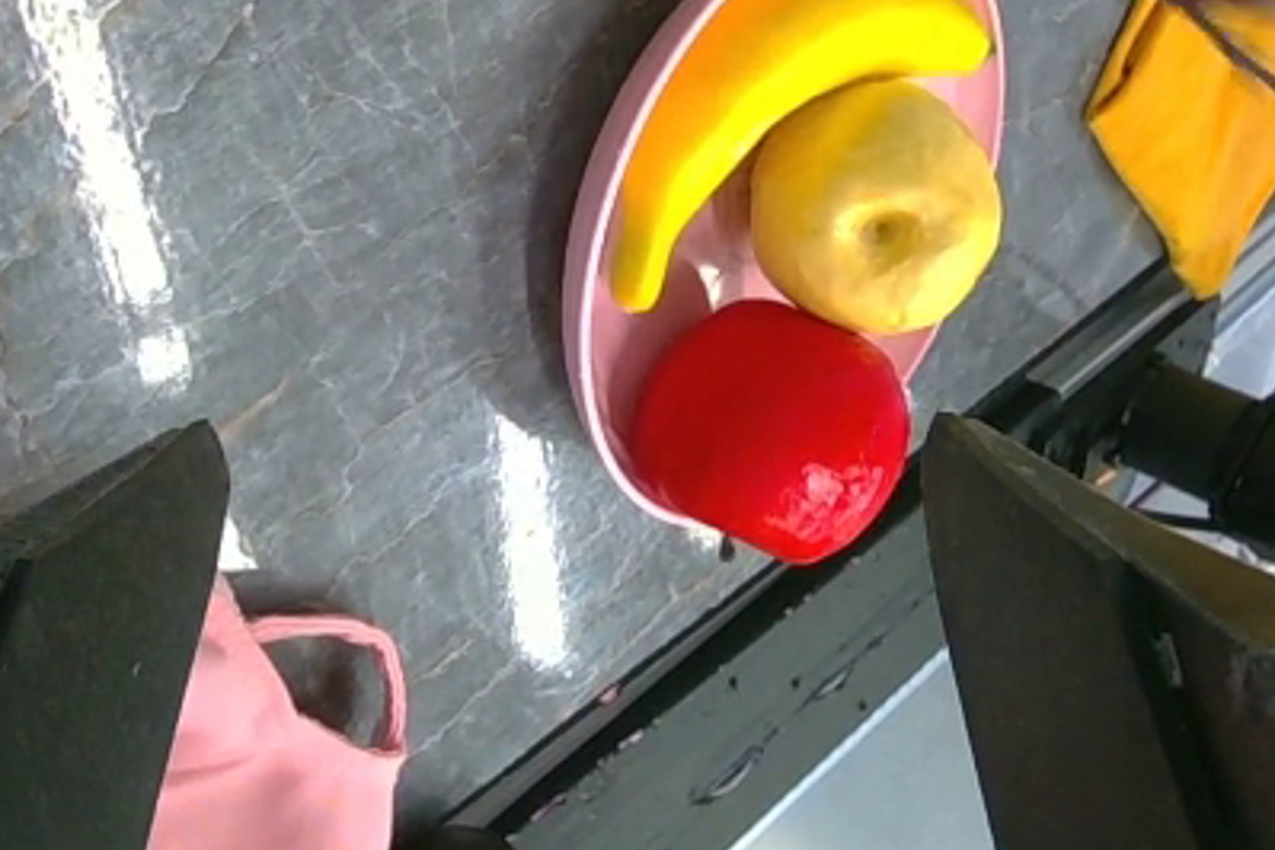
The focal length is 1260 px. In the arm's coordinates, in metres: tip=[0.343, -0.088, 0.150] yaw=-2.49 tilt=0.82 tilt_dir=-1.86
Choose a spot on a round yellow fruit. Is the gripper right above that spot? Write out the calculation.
Round yellow fruit: pixel (873, 190)
Where the gripper would land: (99, 157)
Gap right in the picture ≈ 0.181 m
Gap up in the picture ≈ -0.036 m
Picture right, in the arm's axes = (cos(yaw), sin(yaw)) = (cos(-2.49), sin(-2.49)) = (-0.795, -0.606)
Picture up, in the arm's axes = (-sin(yaw), cos(yaw)) = (0.606, -0.795)
Move = gap right × picture right + gap up × picture up = 0.181 × (-0.795, -0.606) + (-0.036) × (0.606, -0.795) = (-0.166, -0.081) m
Goal = tip + move = (0.343, -0.088) + (-0.166, -0.081) = (0.177, -0.169) m
Length of the move = √((-0.166)² + (-0.081)²) = 0.185 m
Lined up (within 0.02 m)? 0.185 ≥ 0.02, so no
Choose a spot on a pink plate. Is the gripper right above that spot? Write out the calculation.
Pink plate: pixel (611, 349)
Where the gripper would land: (99, 157)
Gap right in the picture ≈ 0.132 m
Gap up in the picture ≈ -0.087 m
Picture right, in the arm's axes = (cos(yaw), sin(yaw)) = (cos(-2.49), sin(-2.49)) = (-0.795, -0.606)
Picture up, in the arm's axes = (-sin(yaw), cos(yaw)) = (0.606, -0.795)
Move = gap right × picture right + gap up × picture up = 0.132 × (-0.795, -0.606) + (-0.087) × (0.606, -0.795) = (-0.158, -0.011) m
Goal = tip + move = (0.343, -0.088) + (-0.158, -0.011) = (0.185, -0.099) m
Length of the move = √((-0.158)² + (-0.011)²) = 0.158 m
Lined up (within 0.02 m)? 0.158 ≥ 0.02, so no
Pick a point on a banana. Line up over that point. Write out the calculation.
Banana: pixel (826, 23)
Where the gripper would land: (99, 157)
Gap right in the picture ≈ 0.178 m
Gap up in the picture ≈ 0.005 m
Picture right, in the arm's axes = (cos(yaw), sin(yaw)) = (cos(-2.49), sin(-2.49)) = (-0.795, -0.606)
Picture up, in the arm's axes = (-sin(yaw), cos(yaw)) = (0.606, -0.795)
Move = gap right × picture right + gap up × picture up = 0.178 × (-0.795, -0.606) + 0.005 × (0.606, -0.795) = (-0.138, -0.112) m
Goal = tip + move = (0.343, -0.088) + (-0.138, -0.112) = (0.205, -0.200) m
Length of the move = √((-0.138)² + (-0.112)²) = 0.178 m
Lined up before the move (within 0.02 m)? 0.178 ≥ 0.02, so no
